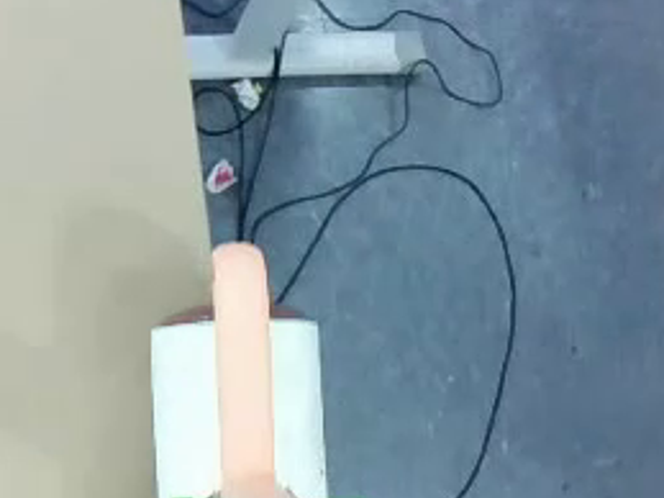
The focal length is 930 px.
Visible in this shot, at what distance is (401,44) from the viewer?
133.7 cm

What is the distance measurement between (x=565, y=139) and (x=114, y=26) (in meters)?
1.204

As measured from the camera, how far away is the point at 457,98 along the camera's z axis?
1.372 meters

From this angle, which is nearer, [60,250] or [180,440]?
[180,440]

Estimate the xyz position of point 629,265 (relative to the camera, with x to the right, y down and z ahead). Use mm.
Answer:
(462, 24, 1395)

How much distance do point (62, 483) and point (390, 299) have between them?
103.3 cm

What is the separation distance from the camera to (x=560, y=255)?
1.365 meters

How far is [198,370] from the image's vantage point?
211 mm

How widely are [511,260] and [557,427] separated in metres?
0.252

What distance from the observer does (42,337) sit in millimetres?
266

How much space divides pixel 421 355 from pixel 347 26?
49.1 centimetres

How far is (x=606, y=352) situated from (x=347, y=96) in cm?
54.2

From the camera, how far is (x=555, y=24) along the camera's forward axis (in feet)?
4.765

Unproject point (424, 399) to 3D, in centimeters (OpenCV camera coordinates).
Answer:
(12.7, 20.6, 126.2)

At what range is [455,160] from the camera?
4.431ft

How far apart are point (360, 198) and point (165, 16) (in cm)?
100.5

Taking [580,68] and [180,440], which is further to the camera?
[580,68]

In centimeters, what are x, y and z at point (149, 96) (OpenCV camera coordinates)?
(-5.8, -4.9, 29.0)

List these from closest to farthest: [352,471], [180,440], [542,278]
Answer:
[180,440], [352,471], [542,278]

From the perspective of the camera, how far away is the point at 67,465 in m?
0.261

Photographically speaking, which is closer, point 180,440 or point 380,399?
point 180,440

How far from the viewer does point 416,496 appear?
4.038ft

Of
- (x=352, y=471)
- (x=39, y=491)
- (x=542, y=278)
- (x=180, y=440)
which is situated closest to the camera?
(x=180, y=440)
